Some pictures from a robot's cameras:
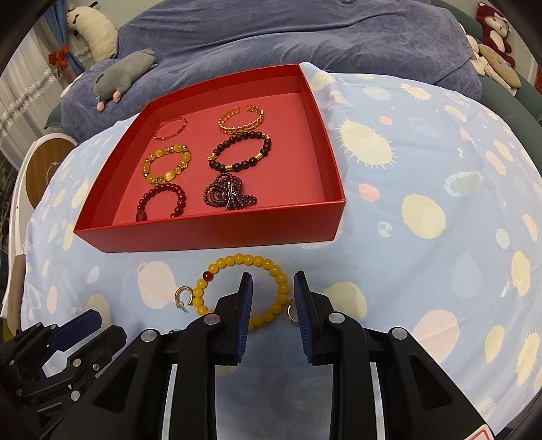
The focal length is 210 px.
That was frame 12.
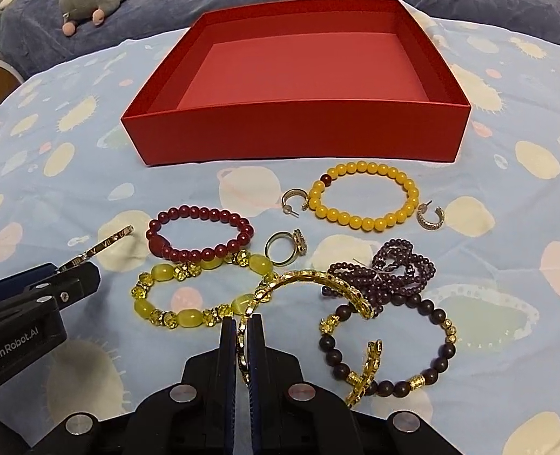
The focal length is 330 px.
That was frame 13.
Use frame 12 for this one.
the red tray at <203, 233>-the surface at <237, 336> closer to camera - The surface at <237, 336>
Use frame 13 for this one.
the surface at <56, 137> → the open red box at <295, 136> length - 297 millimetres
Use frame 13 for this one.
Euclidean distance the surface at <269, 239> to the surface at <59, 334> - 128 millimetres
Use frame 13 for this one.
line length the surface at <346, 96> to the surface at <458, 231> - 157 millimetres
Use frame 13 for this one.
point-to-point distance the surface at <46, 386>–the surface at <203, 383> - 153 millimetres
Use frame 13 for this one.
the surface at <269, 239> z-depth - 199 millimetres
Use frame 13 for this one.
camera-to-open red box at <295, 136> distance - 218 millimetres
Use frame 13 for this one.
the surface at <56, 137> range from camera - 324 millimetres
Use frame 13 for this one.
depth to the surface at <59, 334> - 100 millimetres
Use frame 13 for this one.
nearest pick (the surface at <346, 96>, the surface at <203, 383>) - The surface at <203, 383>
